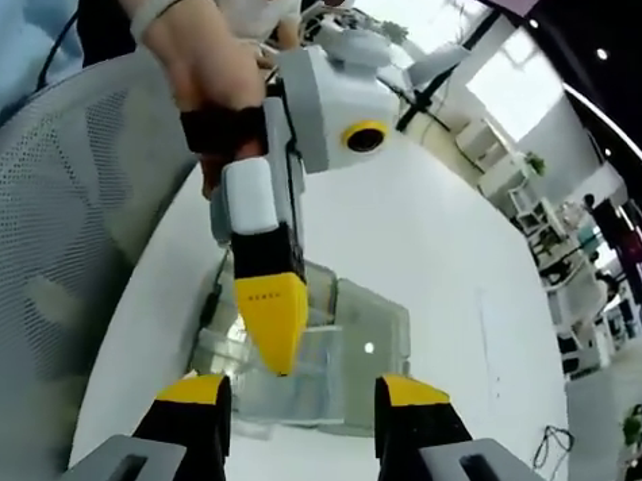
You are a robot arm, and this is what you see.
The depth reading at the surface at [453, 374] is 15 inches.
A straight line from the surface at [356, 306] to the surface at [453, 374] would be 9 inches long.
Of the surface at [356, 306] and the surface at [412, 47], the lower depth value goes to the surface at [356, 306].
